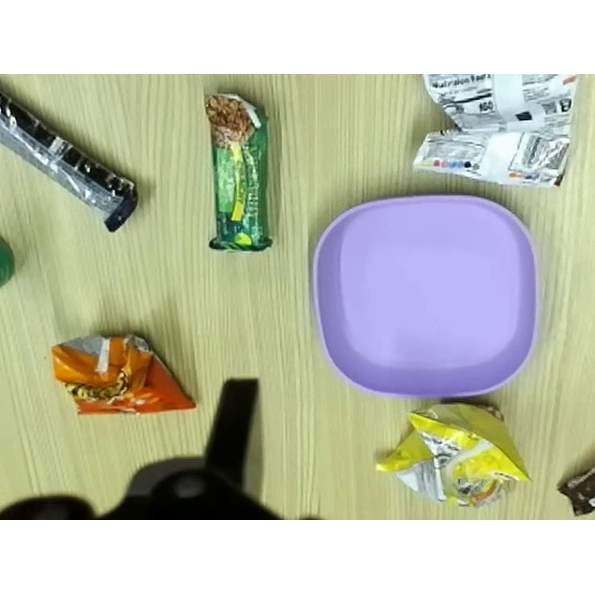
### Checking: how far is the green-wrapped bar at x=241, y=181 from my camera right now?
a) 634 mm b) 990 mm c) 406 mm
a

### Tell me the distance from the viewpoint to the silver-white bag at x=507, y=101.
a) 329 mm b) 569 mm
b

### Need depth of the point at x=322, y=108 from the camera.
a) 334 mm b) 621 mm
b

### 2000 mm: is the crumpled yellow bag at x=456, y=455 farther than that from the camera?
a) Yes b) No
b

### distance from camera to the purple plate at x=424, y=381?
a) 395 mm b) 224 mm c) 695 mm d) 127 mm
c

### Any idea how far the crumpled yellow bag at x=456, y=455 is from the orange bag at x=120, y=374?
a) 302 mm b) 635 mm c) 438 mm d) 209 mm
a

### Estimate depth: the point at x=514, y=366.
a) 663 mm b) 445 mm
a

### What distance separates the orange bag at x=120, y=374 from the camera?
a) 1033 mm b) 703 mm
b

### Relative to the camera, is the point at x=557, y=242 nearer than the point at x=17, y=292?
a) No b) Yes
b

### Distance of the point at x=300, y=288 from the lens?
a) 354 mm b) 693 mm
b

